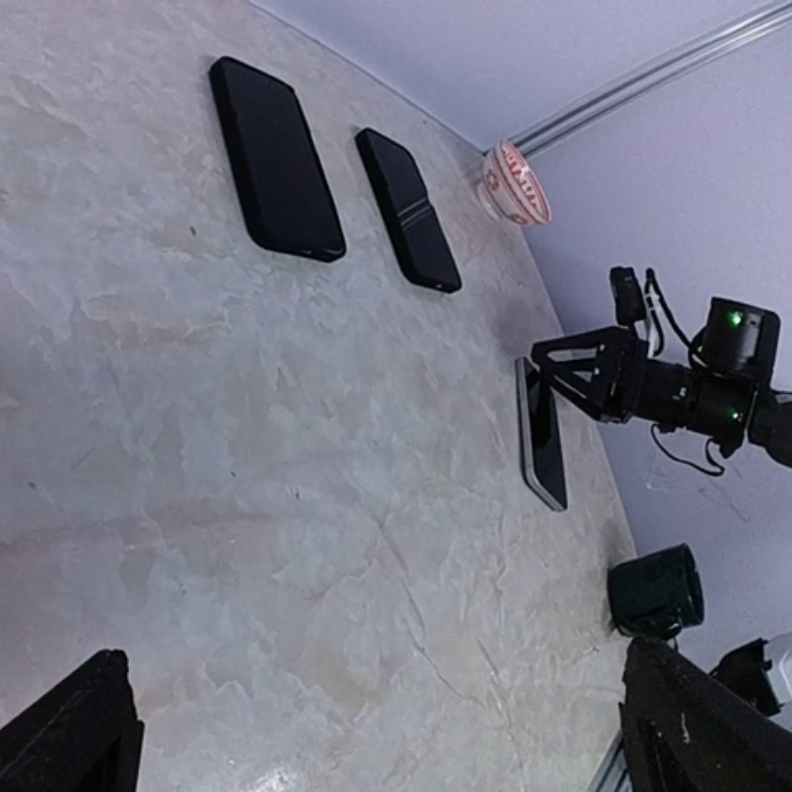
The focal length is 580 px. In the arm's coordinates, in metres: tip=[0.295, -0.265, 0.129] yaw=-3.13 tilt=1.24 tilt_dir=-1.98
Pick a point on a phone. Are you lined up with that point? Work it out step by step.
Phone: at (279, 177)
Where the gripper would land if lowered vertically: (96, 690)
Offset right in the picture ≈ 0.037 m
Offset up in the picture ≈ 0.283 m
Picture right, in the arm's axes = (cos(yaw), sin(yaw)) = (cos(-3.13), sin(-3.13)) = (-1.000, -0.012)
Picture up, in the arm's axes = (-sin(yaw), cos(yaw)) = (0.012, -1.000)
Move = offset right × picture right + offset up × picture up = 0.037 × (-1.000, -0.012) + 0.283 × (0.012, -1.000) = (-0.034, -0.283) m
Goal = tip + move = (0.295, -0.265) + (-0.034, -0.283) = (0.261, -0.548) m
Distance to move = √((-0.034)² + (-0.283)²) = 0.285 m
Lined up (within 0.02 m)? 0.285 ≥ 0.02, so no
